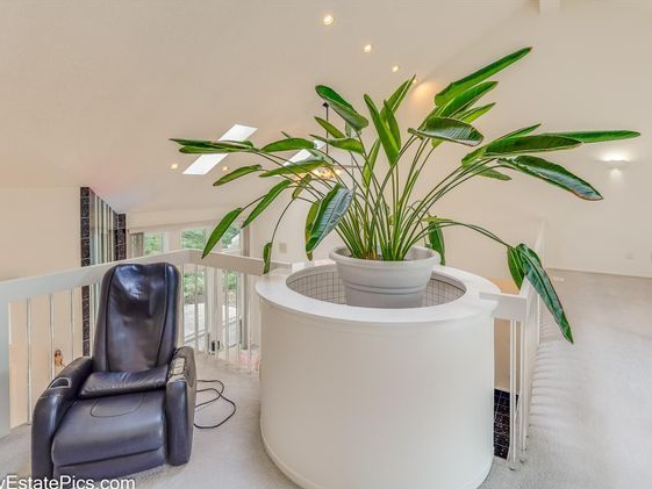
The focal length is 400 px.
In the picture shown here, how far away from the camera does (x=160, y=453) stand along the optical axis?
198 cm

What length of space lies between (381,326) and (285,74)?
385 cm

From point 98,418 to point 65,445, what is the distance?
0.16 m

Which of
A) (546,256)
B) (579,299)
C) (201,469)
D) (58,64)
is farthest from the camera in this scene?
(546,256)

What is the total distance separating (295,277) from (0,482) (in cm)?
180

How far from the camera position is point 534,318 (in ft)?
9.47

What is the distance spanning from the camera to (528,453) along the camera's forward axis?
6.85ft

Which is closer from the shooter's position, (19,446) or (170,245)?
(19,446)

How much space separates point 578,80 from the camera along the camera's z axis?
19.6ft

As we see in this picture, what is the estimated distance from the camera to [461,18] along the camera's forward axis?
5.67 metres

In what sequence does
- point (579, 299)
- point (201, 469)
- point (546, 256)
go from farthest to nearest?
point (546, 256) → point (579, 299) → point (201, 469)

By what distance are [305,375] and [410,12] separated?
4.66 m

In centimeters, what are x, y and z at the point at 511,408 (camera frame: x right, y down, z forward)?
(96, 85, 202)

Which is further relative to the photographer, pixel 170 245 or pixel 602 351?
pixel 170 245

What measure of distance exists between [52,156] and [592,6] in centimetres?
743

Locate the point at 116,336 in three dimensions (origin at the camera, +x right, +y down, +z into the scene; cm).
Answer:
(-130, 57, 248)

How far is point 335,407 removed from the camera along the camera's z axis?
5.71ft

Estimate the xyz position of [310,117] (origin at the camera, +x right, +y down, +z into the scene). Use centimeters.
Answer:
(-23, -194, 607)

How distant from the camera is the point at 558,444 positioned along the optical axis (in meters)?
2.13

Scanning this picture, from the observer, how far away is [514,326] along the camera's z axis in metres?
2.01

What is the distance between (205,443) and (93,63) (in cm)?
293

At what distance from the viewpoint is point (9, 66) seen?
284cm

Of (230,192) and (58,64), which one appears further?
(230,192)
